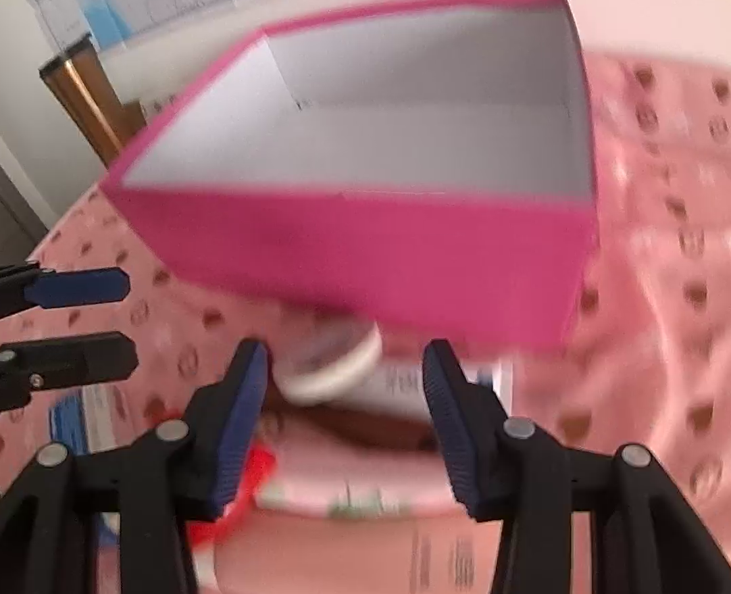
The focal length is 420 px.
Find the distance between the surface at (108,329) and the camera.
Roughly 29.6 cm.
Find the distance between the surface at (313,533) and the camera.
Roughly 15.8 cm.
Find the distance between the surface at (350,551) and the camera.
Roughly 15.1 cm.
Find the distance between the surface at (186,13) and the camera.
Roughly 38.4 cm.
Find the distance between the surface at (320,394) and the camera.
Roughly 19.0 cm.
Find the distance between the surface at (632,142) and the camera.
Roughly 27.4 cm.
